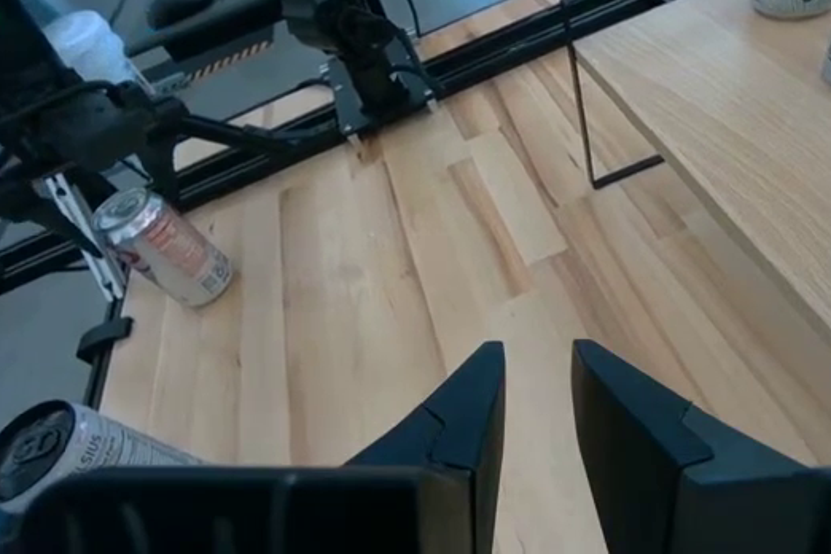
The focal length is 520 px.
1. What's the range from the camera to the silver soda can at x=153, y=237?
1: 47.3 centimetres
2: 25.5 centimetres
1
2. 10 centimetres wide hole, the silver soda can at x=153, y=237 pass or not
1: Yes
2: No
1
